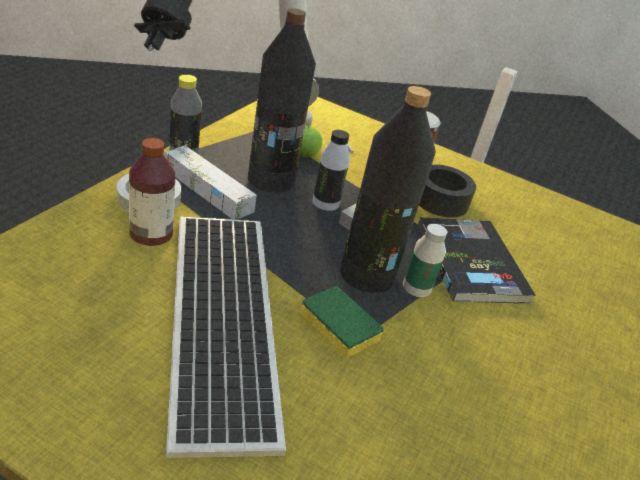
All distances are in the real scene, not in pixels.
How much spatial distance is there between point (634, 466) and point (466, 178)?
59.4 centimetres

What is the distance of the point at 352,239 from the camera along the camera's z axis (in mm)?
944

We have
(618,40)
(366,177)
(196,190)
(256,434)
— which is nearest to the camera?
(256,434)

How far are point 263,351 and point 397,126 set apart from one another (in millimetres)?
340

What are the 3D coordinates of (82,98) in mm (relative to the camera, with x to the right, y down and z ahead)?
(-1099, -655, 2946)

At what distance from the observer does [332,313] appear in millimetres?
882

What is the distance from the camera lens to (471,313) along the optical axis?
0.97m

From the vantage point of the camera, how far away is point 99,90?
9.970 feet

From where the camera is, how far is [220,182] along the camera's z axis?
107.5 centimetres

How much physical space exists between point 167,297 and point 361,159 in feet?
1.87

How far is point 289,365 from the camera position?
82.7cm

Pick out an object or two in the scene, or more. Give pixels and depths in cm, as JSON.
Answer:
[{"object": "keyboard", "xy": [223, 345], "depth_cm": 81.0}, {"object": "book", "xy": [479, 264], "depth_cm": 104.9}]

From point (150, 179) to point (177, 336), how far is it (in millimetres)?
236

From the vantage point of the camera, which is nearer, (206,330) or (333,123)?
(206,330)

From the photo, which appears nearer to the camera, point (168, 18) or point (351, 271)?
point (351, 271)

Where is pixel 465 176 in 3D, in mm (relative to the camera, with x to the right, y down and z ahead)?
(280, -122, 1224)

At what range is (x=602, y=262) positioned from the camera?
115.5cm

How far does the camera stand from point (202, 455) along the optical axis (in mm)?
693
